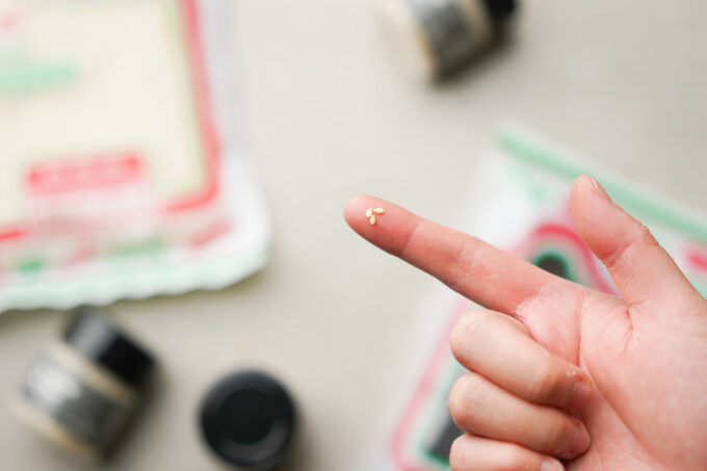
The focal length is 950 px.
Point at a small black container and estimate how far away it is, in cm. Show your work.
Position in the image: (85, 386)
Edge pixels: (54, 443), (118, 328)
Size in pixels = √((118 - 54)² + (443 - 328)²) = 132 px
True size ≈ 5.8 cm
Depth = focal length · true size / size in pixels = 950 · 5.8 / 132 = 41.7 cm
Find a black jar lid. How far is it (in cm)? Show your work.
Position in the image: (108, 346)
Edge pixels: (71, 319), (149, 375)
Size in pixels = √((149 - 71)² + (375 - 319)²) = 96 px
True size ≈ 4.2 cm
Depth = focal length · true size / size in pixels = 950 · 4.2 / 96 = 41.6 cm
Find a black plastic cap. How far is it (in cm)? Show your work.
Position in the image: (249, 420)
Edge pixels: (225, 377), (275, 467)
Size in pixels = √((275 - 225)² + (467 - 377)²) = 103 px
True size ≈ 4.5 cm
Depth = focal length · true size / size in pixels = 950 · 4.5 / 103 = 41.5 cm
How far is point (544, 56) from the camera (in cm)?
46.2
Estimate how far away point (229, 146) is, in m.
0.46
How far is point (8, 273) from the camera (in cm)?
44.7
